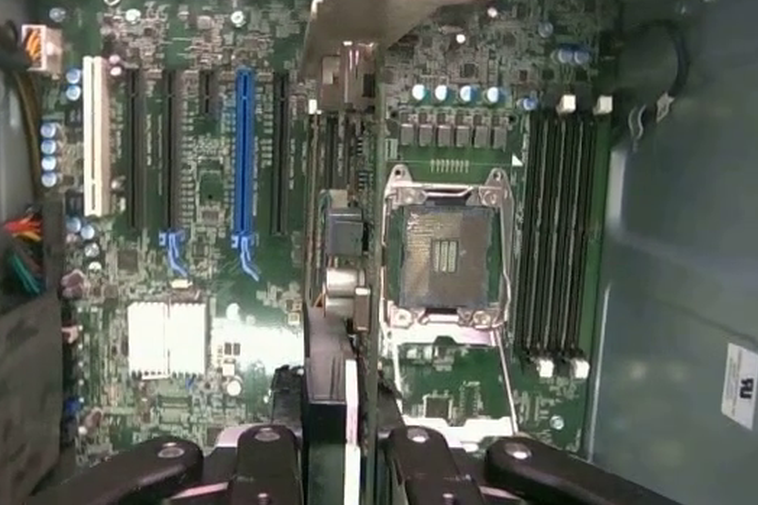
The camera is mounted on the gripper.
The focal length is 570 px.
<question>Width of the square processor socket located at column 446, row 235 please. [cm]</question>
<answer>approximately 5.0 cm</answer>
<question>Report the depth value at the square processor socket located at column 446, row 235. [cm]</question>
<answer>approximately 32.3 cm</answer>
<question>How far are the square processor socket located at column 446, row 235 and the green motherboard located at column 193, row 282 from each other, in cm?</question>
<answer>approximately 14.7 cm</answer>
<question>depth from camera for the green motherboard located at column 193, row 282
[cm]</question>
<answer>approximately 32.7 cm</answer>
